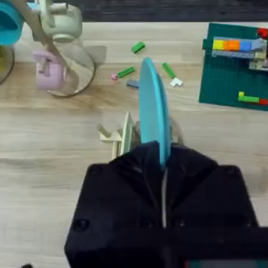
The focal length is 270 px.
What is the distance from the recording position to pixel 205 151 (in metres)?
0.433

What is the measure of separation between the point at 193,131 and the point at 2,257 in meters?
0.354

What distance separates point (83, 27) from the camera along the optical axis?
53.0 centimetres

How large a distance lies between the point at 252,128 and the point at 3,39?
15.21 inches

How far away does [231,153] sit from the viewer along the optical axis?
0.425 m

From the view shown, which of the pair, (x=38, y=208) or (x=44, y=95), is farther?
(x=44, y=95)

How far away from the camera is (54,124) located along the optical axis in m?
0.485

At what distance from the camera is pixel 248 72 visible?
0.453 metres

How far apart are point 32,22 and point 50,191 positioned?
9.97 inches

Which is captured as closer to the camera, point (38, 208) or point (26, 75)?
point (38, 208)

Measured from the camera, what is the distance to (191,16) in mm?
1399

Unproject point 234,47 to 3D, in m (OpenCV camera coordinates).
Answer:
(0.152, -0.132, 0.398)

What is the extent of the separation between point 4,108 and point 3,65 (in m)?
0.076

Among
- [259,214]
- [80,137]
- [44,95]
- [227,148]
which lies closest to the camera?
[259,214]

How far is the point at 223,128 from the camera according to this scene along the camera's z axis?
17.25 inches

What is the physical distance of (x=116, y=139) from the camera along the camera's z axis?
1.477 feet

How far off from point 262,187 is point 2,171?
0.422m

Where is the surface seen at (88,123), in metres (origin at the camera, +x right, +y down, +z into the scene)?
(-0.077, -0.019, 0.476)

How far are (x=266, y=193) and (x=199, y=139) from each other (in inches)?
5.24

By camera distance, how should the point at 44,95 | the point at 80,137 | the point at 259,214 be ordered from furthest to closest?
the point at 44,95, the point at 80,137, the point at 259,214

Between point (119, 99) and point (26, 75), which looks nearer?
point (119, 99)

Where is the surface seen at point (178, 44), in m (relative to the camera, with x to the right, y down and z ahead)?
(0.081, -0.164, 0.492)

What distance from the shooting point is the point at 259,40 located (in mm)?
385
